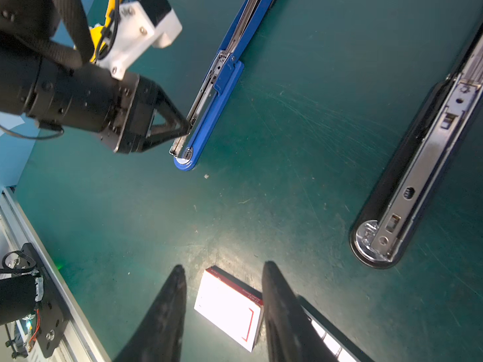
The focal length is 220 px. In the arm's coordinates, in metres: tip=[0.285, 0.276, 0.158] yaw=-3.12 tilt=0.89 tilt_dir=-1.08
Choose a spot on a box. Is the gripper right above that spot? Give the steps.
Box: at (228, 301)
Where the gripper would land: (290, 243)
Gap right in the picture ≈ -0.064 m
Gap up in the picture ≈ -0.052 m
Picture right, in the arm's axes = (cos(yaw), sin(yaw)) = (cos(-3.12), sin(-3.12)) = (-1.000, -0.022)
Picture up, in the arm's axes = (-sin(yaw), cos(yaw)) = (0.022, -1.000)
Move = gap right × picture right + gap up × picture up = -0.064 × (-1.000, -0.022) + (-0.052) × (0.022, -1.000) = (0.063, 0.053) m
New position = tip + move = (0.285, 0.276) + (0.063, 0.053) = (0.348, 0.329) m
Length of the move = √(0.063² + 0.053²) = 0.082 m
Lined up (within 0.02 m)? 0.082 ≥ 0.02, so no
